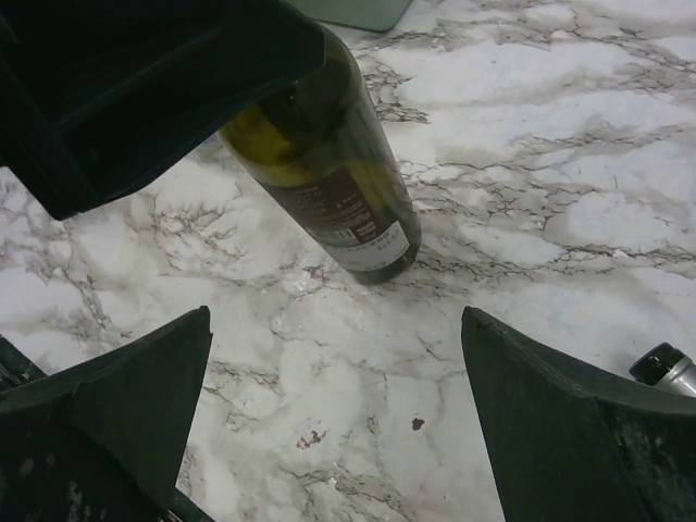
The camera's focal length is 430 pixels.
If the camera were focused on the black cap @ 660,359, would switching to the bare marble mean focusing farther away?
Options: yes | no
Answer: yes
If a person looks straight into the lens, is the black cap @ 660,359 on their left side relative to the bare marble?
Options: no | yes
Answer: yes
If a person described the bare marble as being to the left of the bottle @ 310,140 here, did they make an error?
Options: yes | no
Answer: yes
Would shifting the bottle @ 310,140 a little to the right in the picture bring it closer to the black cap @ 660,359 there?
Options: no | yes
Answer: yes
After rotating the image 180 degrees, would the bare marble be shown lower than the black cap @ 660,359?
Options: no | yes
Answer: yes
